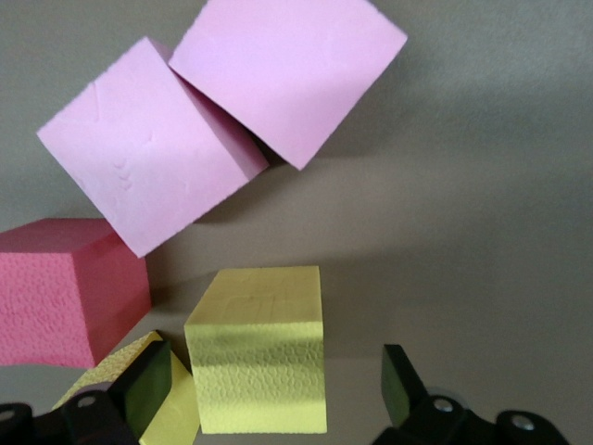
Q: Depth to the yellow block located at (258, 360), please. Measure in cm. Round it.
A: The yellow block located at (258, 360) sits about 16 centimetres away.
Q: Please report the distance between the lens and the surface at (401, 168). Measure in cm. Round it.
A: That's 19 centimetres.
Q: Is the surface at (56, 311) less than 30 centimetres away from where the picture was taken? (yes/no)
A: Yes.
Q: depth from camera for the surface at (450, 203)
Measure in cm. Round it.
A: Approximately 20 centimetres.
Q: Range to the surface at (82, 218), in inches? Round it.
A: Its depth is about 8 inches.
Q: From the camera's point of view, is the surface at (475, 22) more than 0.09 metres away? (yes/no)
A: Yes.
